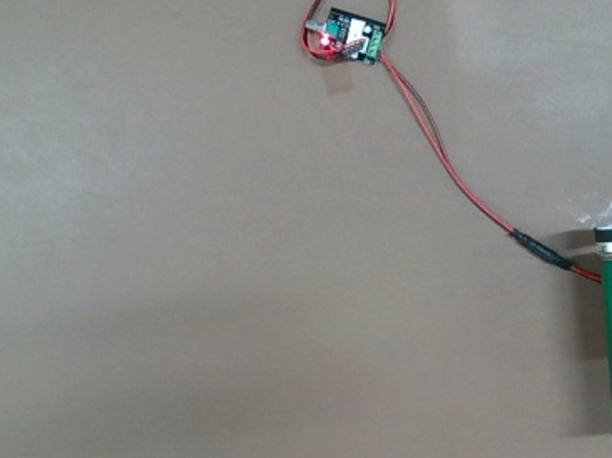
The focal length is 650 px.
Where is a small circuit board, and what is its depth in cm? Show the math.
Pixel: (358, 34)
Edges: (325, 27), (379, 45)
Size in pixels = sqrt((379 - 325)^2 + (45 - 27)^2) = 57 px
Actual size: about 4.7 cm
Distance = focal length * actual size / size in pixels = 650 * 4.7 / 57 = 53.6 cm
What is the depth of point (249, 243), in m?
0.585
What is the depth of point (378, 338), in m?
0.591
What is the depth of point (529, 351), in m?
0.584
